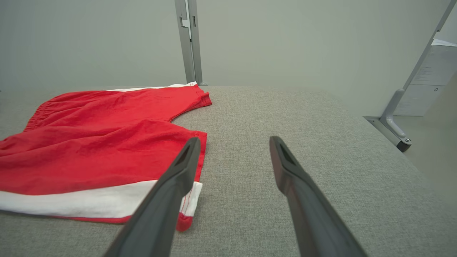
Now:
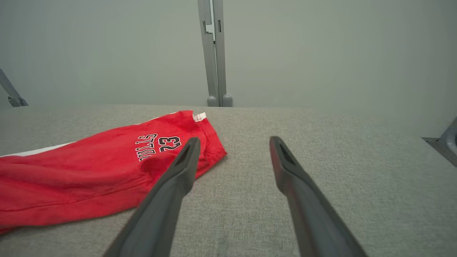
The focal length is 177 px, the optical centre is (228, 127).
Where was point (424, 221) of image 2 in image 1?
[324, 136]
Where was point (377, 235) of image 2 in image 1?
[292, 142]
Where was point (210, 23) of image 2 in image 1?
[186, 18]
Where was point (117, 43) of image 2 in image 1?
[100, 35]
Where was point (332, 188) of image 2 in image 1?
[269, 123]
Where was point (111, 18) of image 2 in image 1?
[95, 12]
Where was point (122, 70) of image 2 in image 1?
[105, 60]
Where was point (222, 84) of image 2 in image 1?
[198, 73]
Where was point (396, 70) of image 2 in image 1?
[338, 59]
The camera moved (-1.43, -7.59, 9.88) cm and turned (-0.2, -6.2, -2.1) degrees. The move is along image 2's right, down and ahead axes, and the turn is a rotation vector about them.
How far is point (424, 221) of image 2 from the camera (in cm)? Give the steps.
Same point in image 1: (324, 136)
Lens distortion: too large to triangulate
Depth by eye ≈ 16.7 cm
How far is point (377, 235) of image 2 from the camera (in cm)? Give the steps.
Same point in image 1: (292, 142)
Lens distortion: small
With the camera's turn undone = (292, 142) rotated by (0.2, 6.2, 2.1) degrees = (314, 145)
Parallax in y = 145 − 235 = -90 px
Pixels from centre = 145 − 127 = 18 px
Depth = (focal length × move down − pixels from centre × move ahead) / parallax = (177 × (-7.59) − 18 × 9.88) / (-90) = (-1343.43 − 177.84) / (-90) = -1521.27 / (-90) = 16.9 cm
